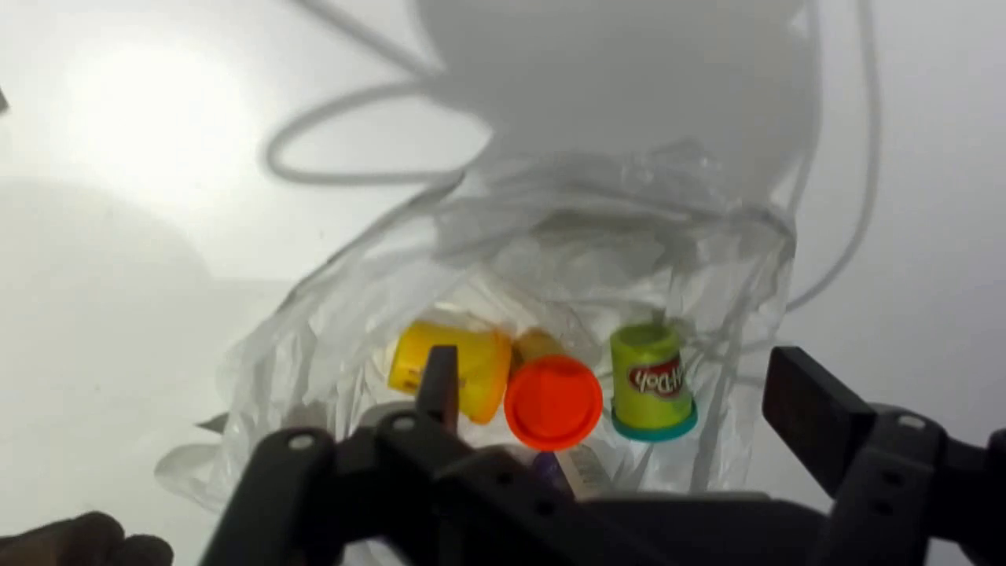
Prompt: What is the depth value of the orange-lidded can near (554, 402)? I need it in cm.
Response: The depth is 29.3cm.

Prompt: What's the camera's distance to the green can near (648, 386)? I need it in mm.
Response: Roughly 319mm.

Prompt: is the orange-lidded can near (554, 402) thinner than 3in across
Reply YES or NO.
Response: YES

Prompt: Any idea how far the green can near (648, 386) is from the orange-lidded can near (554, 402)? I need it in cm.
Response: approx 6.0cm

